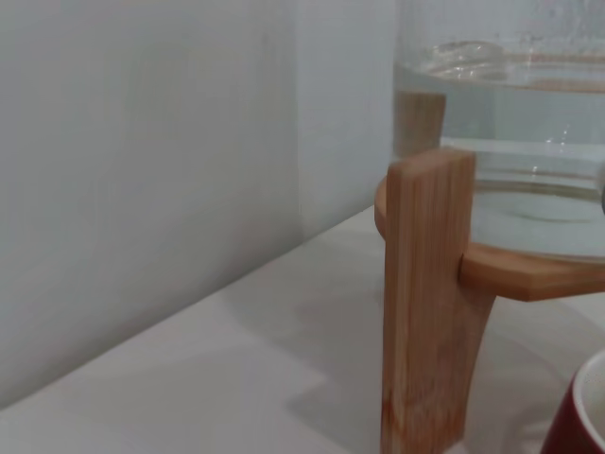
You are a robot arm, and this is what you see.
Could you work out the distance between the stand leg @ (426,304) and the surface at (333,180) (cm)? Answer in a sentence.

They're about 28.3 cm apart.

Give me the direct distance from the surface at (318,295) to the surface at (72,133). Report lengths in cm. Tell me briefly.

Roughly 18.7 cm in a straight line.

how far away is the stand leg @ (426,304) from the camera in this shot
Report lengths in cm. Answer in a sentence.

It's roughly 22.1 cm from the lens.

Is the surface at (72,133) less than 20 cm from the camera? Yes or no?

no

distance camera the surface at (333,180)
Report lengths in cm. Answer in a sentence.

Its depth is about 49.4 cm.

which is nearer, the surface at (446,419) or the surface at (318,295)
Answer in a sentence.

I'd say the surface at (446,419).

